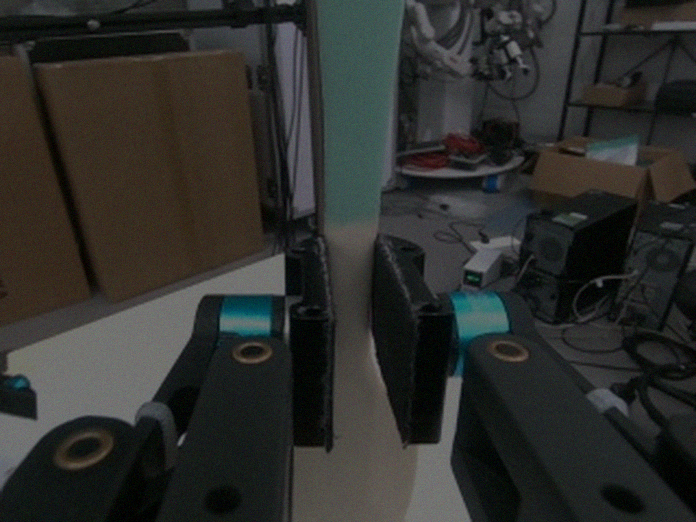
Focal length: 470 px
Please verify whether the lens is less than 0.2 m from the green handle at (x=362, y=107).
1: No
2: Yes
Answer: 2
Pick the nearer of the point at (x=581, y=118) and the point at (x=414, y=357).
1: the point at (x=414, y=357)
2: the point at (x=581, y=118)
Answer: 1
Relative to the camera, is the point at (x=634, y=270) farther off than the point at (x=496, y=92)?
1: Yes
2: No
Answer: 2
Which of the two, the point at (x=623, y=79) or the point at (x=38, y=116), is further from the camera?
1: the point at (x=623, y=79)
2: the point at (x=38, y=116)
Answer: 1
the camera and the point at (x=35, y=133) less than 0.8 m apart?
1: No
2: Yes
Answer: 1
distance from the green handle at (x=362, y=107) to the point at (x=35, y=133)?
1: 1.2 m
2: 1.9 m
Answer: 2
